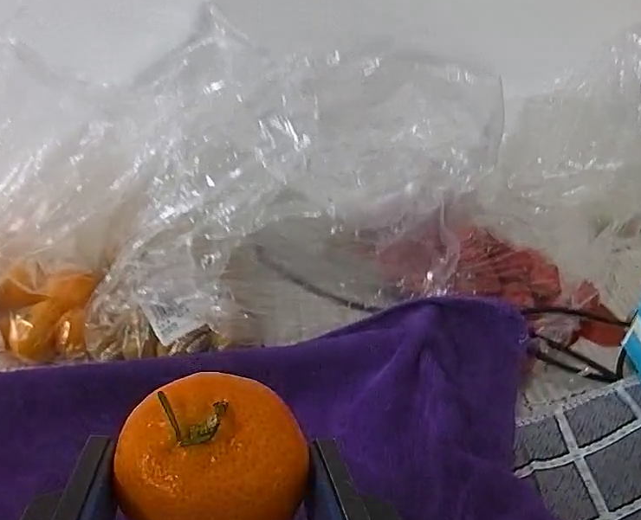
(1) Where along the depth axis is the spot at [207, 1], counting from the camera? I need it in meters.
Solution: Approximately 0.339 meters.
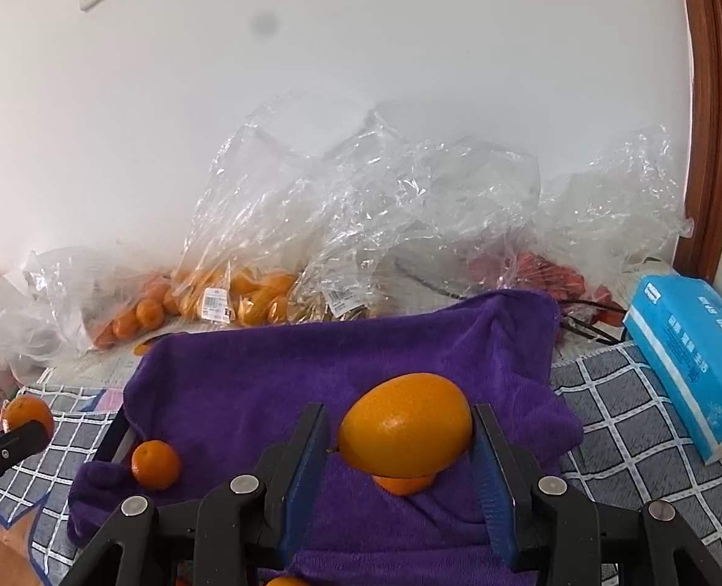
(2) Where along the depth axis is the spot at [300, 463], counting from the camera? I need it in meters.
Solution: Approximately 0.085 meters.
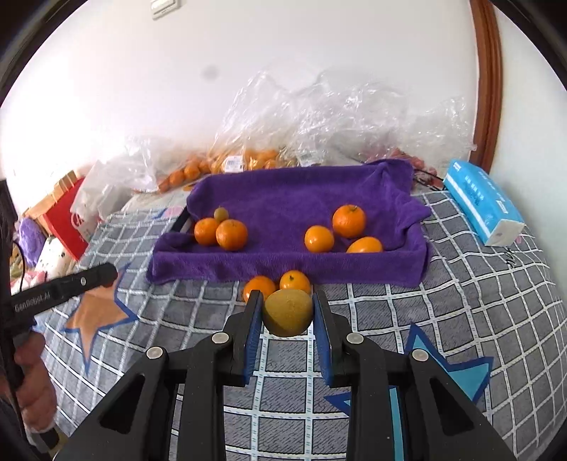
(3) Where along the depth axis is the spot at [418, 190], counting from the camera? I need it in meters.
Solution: Approximately 0.326 meters.
